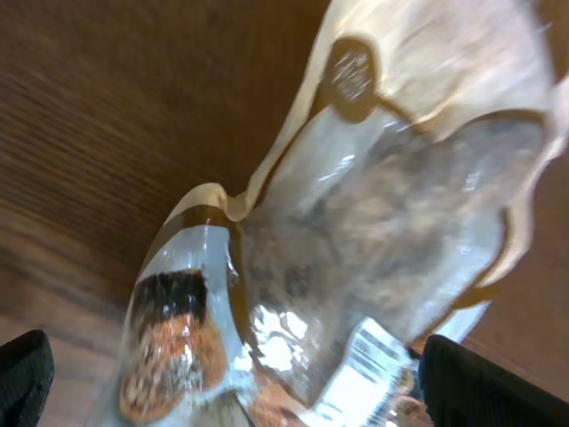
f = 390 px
Gripper aimed at the packet, within 5 centimeters?

Yes.

